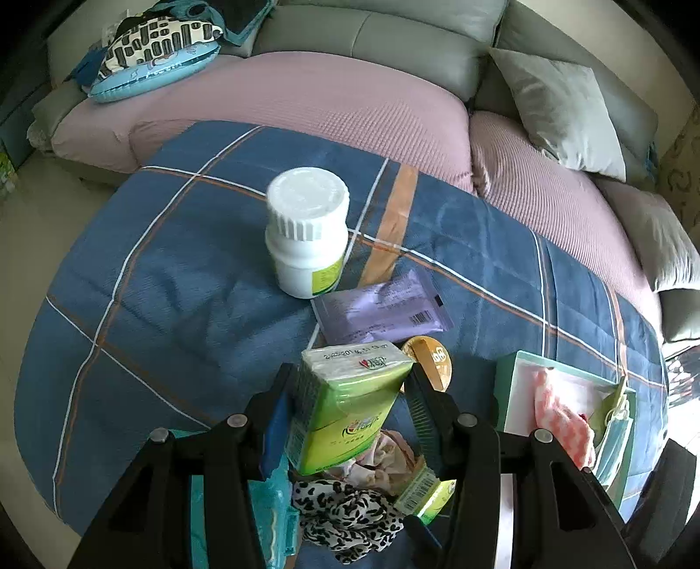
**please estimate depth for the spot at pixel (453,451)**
0.068 m

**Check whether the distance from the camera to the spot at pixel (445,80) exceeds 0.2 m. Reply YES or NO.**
YES

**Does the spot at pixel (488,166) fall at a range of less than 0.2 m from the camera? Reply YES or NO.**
NO

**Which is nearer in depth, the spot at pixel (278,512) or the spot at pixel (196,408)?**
the spot at pixel (278,512)

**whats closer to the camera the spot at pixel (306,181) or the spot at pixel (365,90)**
the spot at pixel (306,181)

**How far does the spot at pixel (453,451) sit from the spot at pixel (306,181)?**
0.157 m

